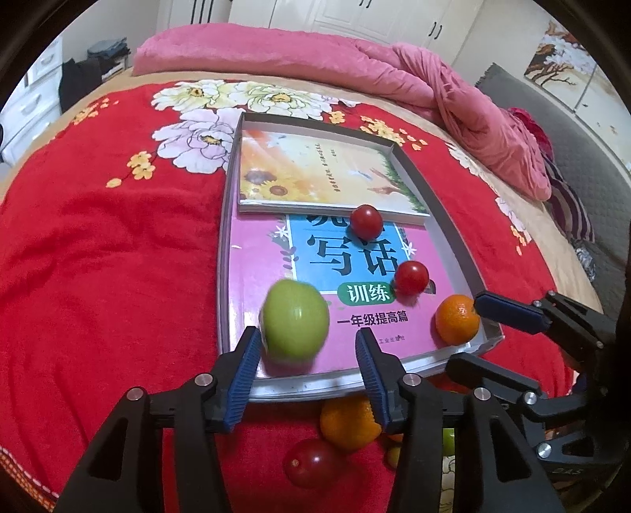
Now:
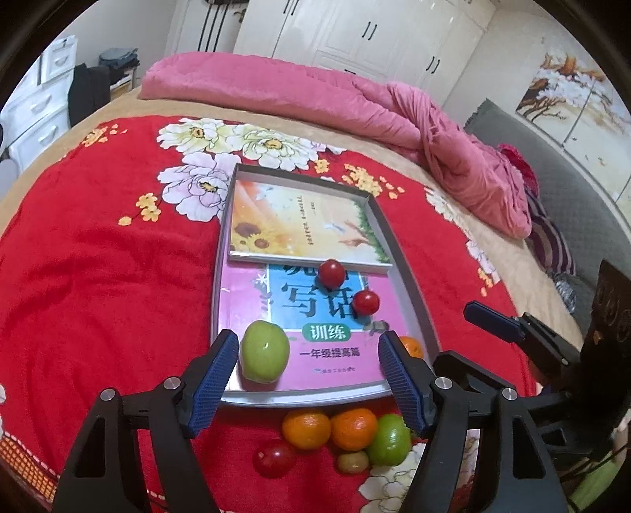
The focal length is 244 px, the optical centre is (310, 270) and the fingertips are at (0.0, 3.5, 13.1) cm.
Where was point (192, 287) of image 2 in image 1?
[193, 247]
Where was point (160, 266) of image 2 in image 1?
[154, 228]
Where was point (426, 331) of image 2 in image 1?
[476, 289]
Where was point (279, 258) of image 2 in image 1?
[301, 205]
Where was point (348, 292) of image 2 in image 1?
[386, 245]
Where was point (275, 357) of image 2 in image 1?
[312, 326]
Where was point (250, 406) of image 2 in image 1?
[278, 397]
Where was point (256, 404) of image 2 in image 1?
[285, 393]
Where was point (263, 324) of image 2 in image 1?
[292, 284]
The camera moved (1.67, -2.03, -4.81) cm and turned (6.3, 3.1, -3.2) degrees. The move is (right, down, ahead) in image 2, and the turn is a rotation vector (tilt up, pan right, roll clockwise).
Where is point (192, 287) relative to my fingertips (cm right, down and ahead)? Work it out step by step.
Match in image 1: (193, 247)
Lens distortion: too large to triangulate
Depth ≈ 21.2 cm
Right of the camera ≈ -11.3 cm
Down from the camera ≈ 1.6 cm
From the fingertips = (right, down, depth) − fingertips = (-11.3, 1.6, 21.2) − (0.0, 3.5, 13.1) = (-11.3, -1.9, 8.1) cm
Between the fingers? no
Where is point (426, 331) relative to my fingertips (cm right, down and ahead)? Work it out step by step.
Match in image 1: (476, 289)
Lens distortion: too large to triangulate
Depth ≈ 25.0 cm
Right of the camera ≈ 13.3 cm
Down from the camera ≈ 6.9 cm
From the fingertips = (right, down, depth) − fingertips = (13.3, 6.9, 25.0) − (0.0, 3.5, 13.1) = (13.3, 3.4, 11.9) cm
Between the fingers? no
